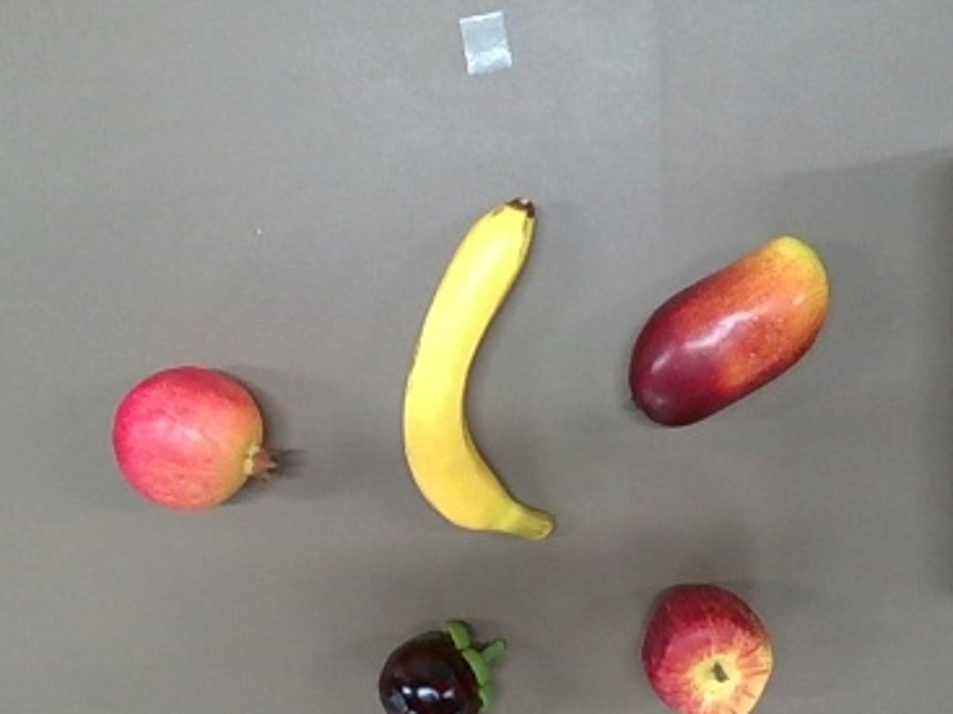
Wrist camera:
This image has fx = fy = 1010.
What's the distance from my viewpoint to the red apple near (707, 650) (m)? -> Approximately 0.54 metres
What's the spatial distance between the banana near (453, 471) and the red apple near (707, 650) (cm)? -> Approximately 17 centimetres
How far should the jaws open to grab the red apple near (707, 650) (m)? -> Approximately 0.07 metres
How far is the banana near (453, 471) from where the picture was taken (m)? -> Approximately 0.55 metres
